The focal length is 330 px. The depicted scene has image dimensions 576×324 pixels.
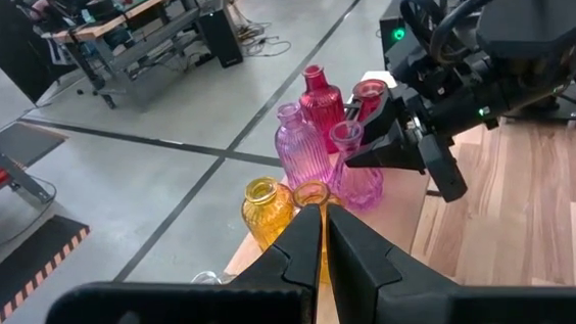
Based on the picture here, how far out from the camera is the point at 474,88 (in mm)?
281

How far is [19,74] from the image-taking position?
3953 mm

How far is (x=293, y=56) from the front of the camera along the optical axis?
3282 mm

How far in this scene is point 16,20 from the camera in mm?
3851

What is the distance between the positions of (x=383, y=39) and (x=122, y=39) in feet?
7.72

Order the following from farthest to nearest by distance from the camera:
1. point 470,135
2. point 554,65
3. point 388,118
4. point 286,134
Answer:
point 470,135
point 286,134
point 388,118
point 554,65

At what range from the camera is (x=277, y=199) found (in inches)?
13.46

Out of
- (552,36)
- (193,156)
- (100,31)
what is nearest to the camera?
(552,36)

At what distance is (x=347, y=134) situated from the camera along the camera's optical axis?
365 millimetres

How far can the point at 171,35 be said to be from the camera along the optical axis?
10.884 feet

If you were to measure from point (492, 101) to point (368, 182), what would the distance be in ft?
0.51

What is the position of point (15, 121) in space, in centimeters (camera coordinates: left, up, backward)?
(328.0, 49.3, -402.9)

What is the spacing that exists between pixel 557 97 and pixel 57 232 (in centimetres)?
263.8

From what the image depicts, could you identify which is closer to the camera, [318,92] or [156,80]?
[318,92]

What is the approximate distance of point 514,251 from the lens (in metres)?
0.46

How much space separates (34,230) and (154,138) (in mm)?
1055

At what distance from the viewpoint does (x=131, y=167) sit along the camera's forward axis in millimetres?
2601

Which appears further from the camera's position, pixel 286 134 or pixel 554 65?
pixel 286 134

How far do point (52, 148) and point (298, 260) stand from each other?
388.0cm

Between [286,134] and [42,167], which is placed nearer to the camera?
[286,134]

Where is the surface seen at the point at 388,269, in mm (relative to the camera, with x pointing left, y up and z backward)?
(-19, -21, -63)

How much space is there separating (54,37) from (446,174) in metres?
3.64

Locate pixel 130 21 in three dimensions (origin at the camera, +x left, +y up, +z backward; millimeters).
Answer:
(1470, 1306, -3097)
